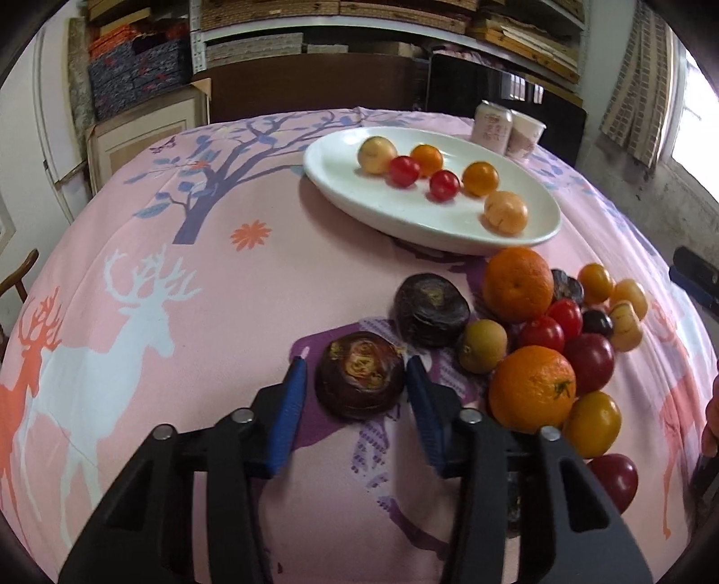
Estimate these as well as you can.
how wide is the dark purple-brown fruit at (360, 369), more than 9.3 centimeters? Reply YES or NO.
NO.
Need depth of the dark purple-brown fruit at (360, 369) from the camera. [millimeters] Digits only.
111
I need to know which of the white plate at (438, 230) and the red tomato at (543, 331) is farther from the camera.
white plate
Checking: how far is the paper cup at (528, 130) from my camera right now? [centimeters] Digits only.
33.2
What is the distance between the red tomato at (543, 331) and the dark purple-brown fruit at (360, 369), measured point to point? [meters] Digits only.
0.102
